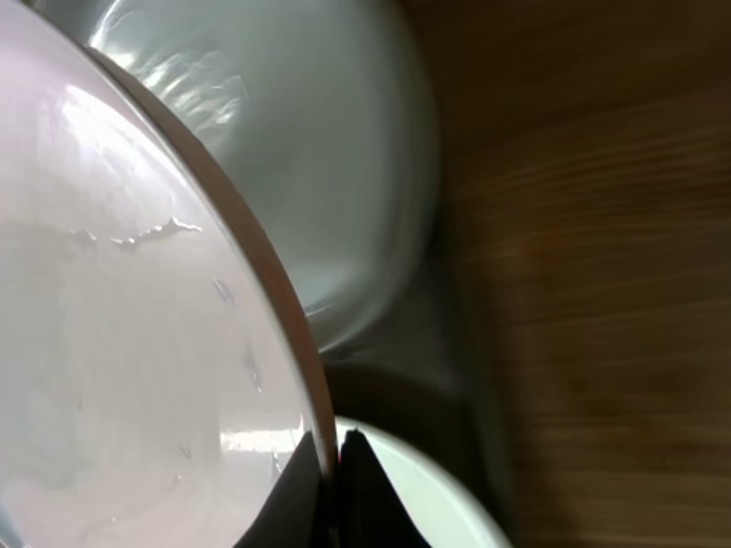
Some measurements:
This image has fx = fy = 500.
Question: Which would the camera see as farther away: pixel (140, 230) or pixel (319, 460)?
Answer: Pixel (140, 230).

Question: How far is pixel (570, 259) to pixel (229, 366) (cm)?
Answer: 13.6 centimeters.

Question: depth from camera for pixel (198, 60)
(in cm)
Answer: 20.1 centimeters.

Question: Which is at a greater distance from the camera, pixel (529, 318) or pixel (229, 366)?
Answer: Pixel (529, 318).

